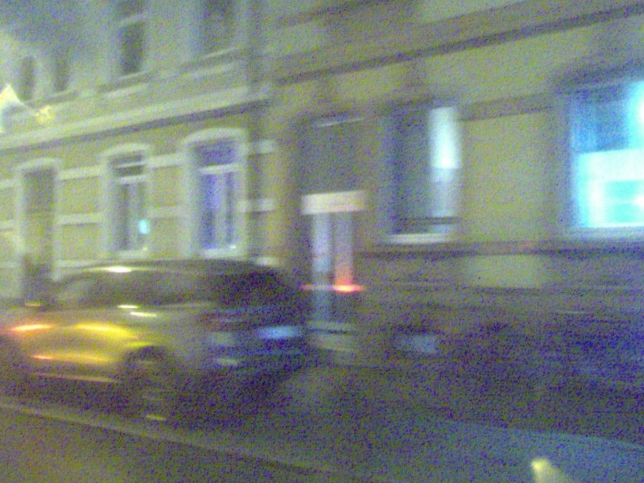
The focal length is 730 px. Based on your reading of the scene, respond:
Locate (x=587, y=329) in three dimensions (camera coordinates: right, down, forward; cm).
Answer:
(319, 105, 945)

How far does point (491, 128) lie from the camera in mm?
10413

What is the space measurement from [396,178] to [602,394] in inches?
164

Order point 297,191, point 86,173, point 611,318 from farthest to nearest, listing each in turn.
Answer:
point 86,173
point 297,191
point 611,318

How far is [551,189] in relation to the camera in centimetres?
995

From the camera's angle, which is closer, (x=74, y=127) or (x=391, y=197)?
(x=391, y=197)

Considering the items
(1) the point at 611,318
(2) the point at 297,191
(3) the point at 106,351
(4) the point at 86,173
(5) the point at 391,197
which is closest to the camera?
(3) the point at 106,351

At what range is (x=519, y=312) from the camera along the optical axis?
1001cm

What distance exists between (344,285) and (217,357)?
513 centimetres

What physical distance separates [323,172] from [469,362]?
3942 millimetres

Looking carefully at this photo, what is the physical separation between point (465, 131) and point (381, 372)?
11.5 feet

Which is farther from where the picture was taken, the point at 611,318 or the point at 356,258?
the point at 356,258

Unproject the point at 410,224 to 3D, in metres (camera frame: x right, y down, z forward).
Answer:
(1.29, -0.25, 11.34)

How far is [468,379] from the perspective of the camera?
10.1m

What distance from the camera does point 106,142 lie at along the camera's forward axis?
14.8 meters

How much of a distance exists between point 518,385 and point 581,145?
3.11m

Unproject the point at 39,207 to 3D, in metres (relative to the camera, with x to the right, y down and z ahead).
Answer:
(-6.80, -0.80, 16.93)

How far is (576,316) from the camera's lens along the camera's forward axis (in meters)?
9.58

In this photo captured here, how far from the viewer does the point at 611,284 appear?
952 centimetres

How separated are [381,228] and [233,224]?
10.5 feet

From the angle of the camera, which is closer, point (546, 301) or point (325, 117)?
point (546, 301)

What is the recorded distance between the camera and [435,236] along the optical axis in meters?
11.0

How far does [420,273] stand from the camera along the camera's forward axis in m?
10.9
